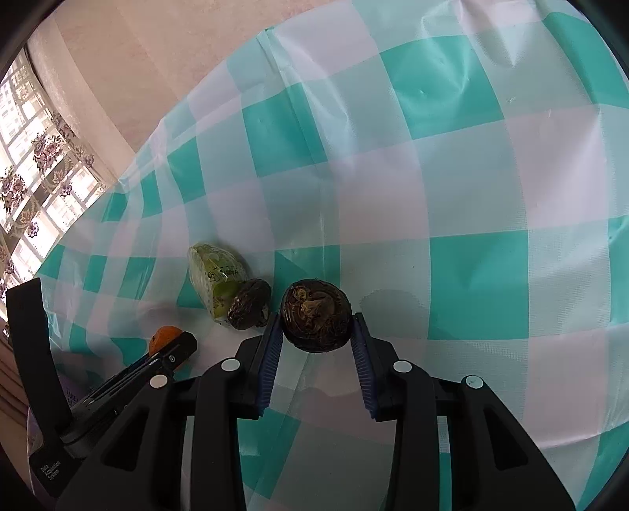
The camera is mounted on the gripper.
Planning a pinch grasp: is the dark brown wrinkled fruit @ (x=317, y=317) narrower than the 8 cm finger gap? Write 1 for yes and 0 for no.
1
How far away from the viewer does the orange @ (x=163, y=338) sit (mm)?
163 mm
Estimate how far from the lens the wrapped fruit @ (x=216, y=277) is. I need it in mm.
158 mm
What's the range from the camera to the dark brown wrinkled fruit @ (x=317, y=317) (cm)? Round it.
11 cm
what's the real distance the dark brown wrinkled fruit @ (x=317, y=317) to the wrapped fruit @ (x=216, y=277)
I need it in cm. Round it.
9 cm
